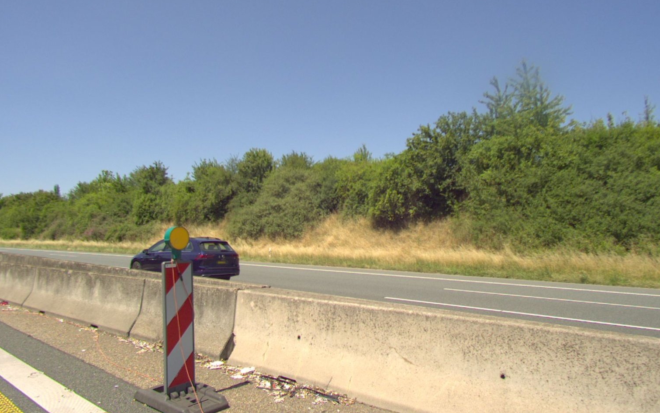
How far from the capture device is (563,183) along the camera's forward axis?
77.2 feet

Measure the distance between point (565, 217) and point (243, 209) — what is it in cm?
2786

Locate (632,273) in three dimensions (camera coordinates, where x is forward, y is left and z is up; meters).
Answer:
(16.86, -11.54, -2.50)

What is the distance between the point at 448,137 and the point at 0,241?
84.0m

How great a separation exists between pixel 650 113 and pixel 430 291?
23755 millimetres

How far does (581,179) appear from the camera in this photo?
2342 centimetres

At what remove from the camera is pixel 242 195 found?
137 feet

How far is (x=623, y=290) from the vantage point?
15.0m

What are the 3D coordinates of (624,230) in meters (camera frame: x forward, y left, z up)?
(20.12, -13.38, -1.08)

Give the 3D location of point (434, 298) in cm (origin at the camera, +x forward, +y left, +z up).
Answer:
(1140, -272, -235)

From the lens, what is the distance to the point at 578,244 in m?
20.4

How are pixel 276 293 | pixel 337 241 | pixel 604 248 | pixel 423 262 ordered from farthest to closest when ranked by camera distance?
1. pixel 337 241
2. pixel 423 262
3. pixel 604 248
4. pixel 276 293

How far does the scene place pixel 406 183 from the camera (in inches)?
1179

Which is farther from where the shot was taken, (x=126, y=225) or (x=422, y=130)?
(x=126, y=225)

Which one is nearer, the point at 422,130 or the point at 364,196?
the point at 422,130

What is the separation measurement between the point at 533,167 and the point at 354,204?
13.2 metres

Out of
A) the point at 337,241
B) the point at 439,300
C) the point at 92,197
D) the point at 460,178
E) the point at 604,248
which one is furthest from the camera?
the point at 92,197

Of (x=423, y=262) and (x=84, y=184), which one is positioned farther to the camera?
(x=84, y=184)

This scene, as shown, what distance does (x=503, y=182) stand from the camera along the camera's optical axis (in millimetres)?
24675

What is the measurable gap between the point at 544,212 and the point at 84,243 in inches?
2150

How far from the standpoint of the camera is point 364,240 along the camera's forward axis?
30528 mm

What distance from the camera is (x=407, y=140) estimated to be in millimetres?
31750

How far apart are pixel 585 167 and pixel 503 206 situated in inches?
176
